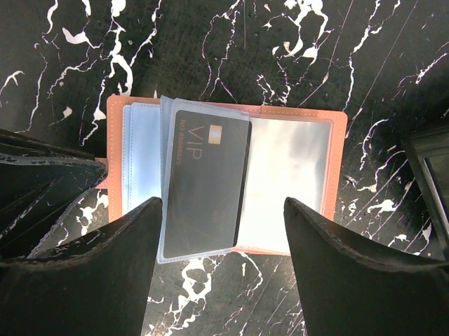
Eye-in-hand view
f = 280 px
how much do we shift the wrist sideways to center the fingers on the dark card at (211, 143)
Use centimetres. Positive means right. -0.7
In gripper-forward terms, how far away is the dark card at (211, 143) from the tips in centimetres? 3.0
